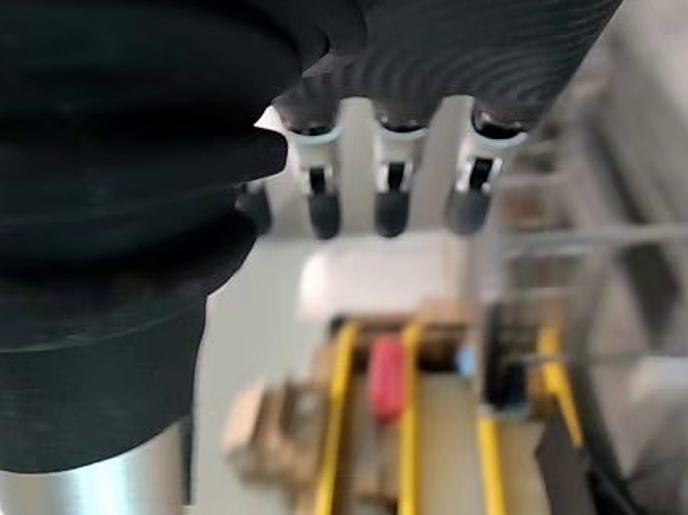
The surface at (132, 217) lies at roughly 6 centimetres from the camera.
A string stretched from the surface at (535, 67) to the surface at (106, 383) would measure 10 centimetres.
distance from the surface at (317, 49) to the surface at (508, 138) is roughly 9 centimetres
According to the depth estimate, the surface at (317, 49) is 7 centimetres from the camera.
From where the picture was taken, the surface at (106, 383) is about 7 centimetres away.
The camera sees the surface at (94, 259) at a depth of 6 centimetres.
